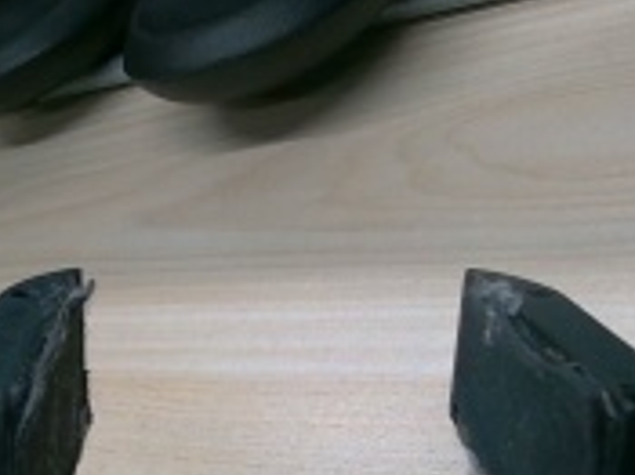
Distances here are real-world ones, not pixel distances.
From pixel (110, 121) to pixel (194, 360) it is 130 mm.
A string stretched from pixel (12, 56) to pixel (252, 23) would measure 110 mm.
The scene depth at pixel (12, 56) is 263 mm.
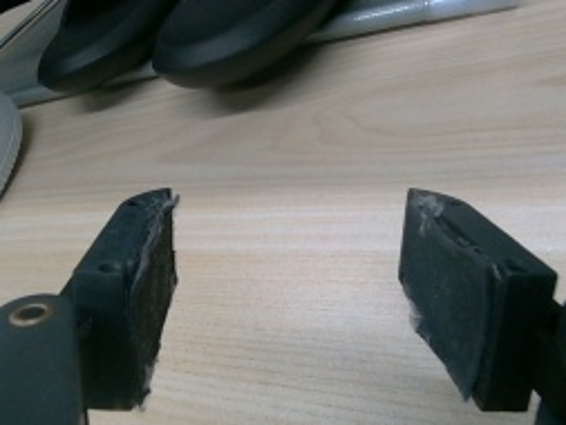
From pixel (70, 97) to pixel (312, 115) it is 205 mm.
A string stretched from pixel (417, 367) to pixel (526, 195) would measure 59 mm.
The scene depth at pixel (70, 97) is 326 mm.
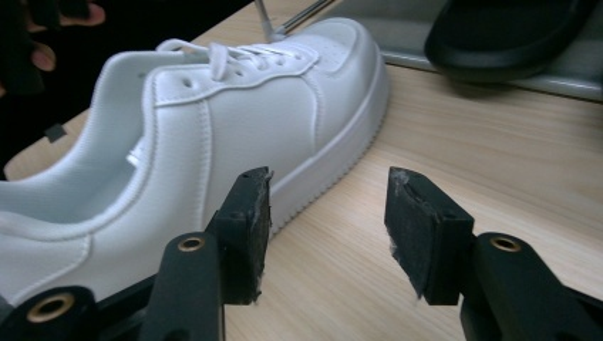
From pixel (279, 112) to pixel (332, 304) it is 102 mm.
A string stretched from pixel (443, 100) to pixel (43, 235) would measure 244 mm.
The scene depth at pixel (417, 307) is 142 mm.
